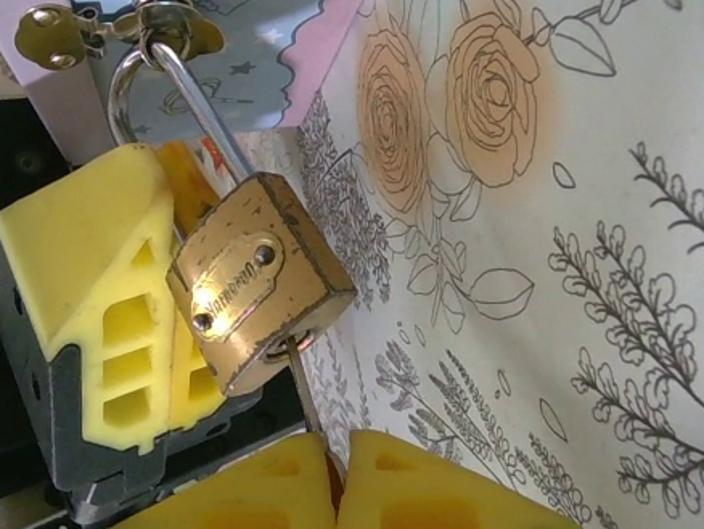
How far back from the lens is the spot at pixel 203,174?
Approximately 11.9 cm.
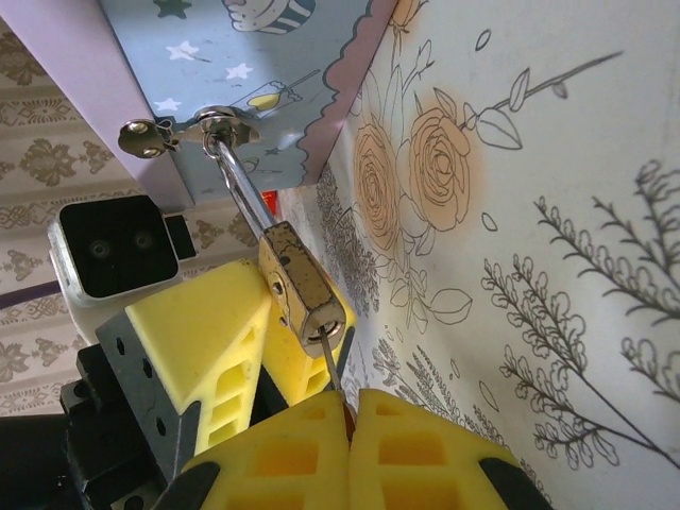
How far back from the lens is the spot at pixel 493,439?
Approximately 8.7 cm.
